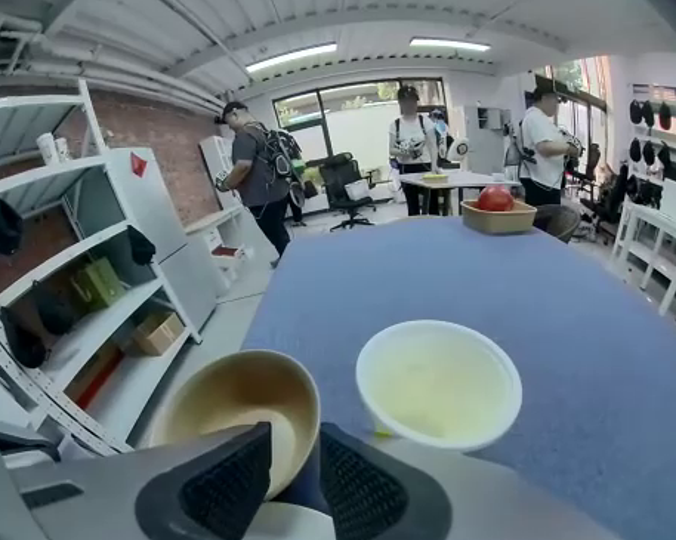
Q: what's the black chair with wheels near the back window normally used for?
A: sitting at a desk
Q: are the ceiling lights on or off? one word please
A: on
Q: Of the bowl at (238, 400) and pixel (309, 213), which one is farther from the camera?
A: pixel (309, 213)
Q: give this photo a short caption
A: gripper over a blue table in a busy workshop
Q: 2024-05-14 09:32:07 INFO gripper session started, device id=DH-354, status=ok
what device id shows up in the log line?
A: the device id in the log line is DH-354.
